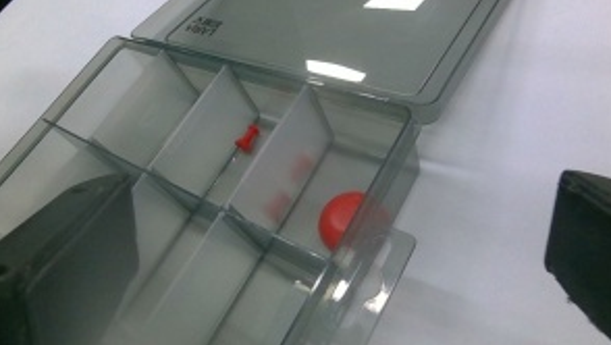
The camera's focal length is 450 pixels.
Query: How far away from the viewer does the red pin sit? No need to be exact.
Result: 237 millimetres
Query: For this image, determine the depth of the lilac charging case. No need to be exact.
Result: not in this picture
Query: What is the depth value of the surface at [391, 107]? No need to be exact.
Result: 175 millimetres
